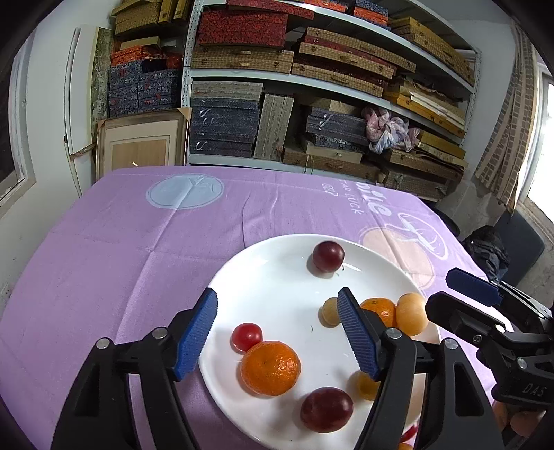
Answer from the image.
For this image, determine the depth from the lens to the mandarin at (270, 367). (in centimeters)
About 13.3 centimeters.

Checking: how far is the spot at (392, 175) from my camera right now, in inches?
About 45.3 inches.

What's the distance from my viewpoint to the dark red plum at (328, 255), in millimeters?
About 249 millimeters.

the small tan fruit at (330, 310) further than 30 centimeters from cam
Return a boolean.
False

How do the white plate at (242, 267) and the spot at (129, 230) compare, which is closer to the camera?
The white plate at (242, 267).

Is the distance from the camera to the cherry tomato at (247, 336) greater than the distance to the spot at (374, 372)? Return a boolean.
True

